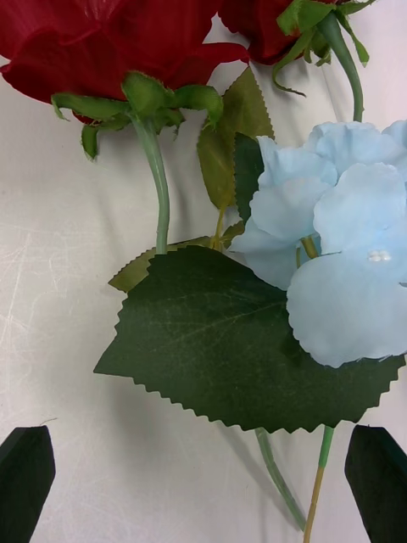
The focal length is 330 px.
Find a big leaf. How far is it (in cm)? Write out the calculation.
Pixel: (247, 340)
Endpoints: (125, 299), (376, 406)
Span in pixels = √((376 - 125)² + (406 - 299)²) = 273 px
True span ≈ 8.5 cm
Distance = focal length · true span / span in pixels = 330 · 8.5 / 273 = 10.3 cm
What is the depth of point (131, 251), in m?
0.17
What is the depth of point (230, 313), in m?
0.11
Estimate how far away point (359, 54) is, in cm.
16.9
